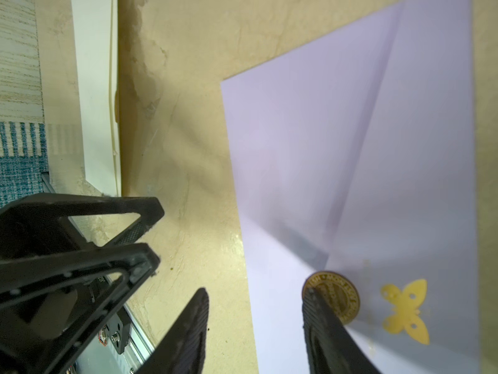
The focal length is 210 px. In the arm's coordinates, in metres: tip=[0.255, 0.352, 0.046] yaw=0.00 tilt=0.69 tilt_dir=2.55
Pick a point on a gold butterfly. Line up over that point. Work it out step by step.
Gold butterfly: at (407, 300)
Where the gripper would land: (288, 273)
Error right in the picture ≈ 0.056 m
Error up in the picture ≈ 0.005 m (measured in the arm's xy plane; from this camera angle, the point appears below the landing spot)
Picture right, in the arm's axes = (cos(yaw), sin(yaw)) = (cos(0.00), sin(0.00)) = (1.000, 0.000)
Picture up, in the arm's axes = (-sin(yaw), cos(yaw)) = (0.000, 1.000)
Move = error right × picture right + error up × picture up = 0.056 × (1.000, 0.000) + 0.005 × (0.000, 1.000) = (0.056, 0.005) m
Goal = tip + move = (0.255, 0.352) + (0.056, 0.005) = (0.311, 0.357) m
Distance to move = √(0.056² + 0.005²) = 0.056 m
Lined up already (within 0.02 m)? 0.056 ≥ 0.02, so no
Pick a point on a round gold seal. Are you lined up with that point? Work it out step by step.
Round gold seal: at (334, 287)
Where the gripper would land: (288, 273)
Error right in the picture ≈ 0.026 m
Error up in the picture ≈ 0.002 m
Picture right, in the arm's axes = (cos(yaw), sin(yaw)) = (cos(0.00), sin(0.00)) = (1.000, 0.000)
Picture up, in the arm's axes = (-sin(yaw), cos(yaw)) = (0.000, 1.000)
Move = error right × picture right + error up × picture up = 0.026 × (1.000, 0.000) + 0.002 × (0.000, 1.000) = (0.026, 0.002) m
Goal = tip + move = (0.255, 0.352) + (0.026, 0.002) = (0.281, 0.354) m
Distance to move = √(0.026² + 0.002²) = 0.026 m
Lined up (within 0.02 m)? 0.026 ≥ 0.02, so no
